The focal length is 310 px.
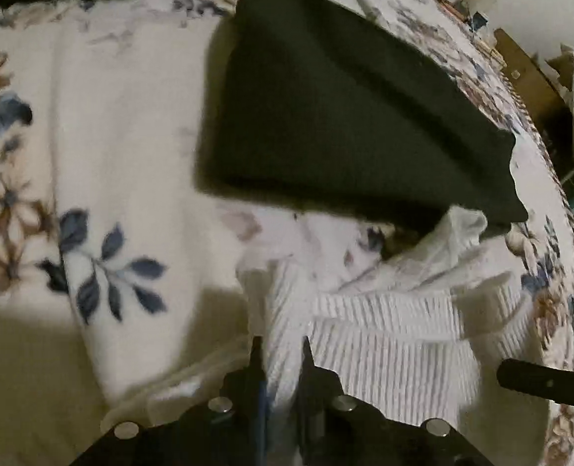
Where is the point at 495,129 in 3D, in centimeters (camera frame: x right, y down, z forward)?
(24.2, -12.7, 27.8)

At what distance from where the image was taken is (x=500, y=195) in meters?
0.26

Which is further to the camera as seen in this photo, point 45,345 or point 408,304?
point 408,304

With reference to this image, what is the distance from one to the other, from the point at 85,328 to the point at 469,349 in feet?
0.82

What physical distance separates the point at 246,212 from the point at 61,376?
0.14m

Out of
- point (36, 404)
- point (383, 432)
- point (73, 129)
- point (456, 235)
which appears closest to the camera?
point (383, 432)

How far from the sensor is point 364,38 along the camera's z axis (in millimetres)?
267

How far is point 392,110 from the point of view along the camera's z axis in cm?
23.8

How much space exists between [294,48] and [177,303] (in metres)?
0.21

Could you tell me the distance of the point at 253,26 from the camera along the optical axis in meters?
0.22

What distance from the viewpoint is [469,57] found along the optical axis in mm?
570

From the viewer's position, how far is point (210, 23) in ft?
0.84

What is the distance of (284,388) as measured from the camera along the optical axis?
95 mm

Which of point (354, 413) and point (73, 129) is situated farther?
point (73, 129)

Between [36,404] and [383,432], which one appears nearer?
[383,432]

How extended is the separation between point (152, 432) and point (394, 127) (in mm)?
249

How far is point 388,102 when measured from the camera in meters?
0.24

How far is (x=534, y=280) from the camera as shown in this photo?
0.966 feet

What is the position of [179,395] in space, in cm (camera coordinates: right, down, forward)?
(-4.8, 7.1, 11.4)

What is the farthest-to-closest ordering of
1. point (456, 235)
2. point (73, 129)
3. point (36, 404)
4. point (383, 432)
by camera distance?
point (456, 235), point (73, 129), point (36, 404), point (383, 432)

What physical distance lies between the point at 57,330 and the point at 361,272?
0.619ft

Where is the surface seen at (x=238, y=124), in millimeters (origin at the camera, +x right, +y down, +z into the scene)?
(-29, -68, 180)

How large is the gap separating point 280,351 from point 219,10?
0.35 meters
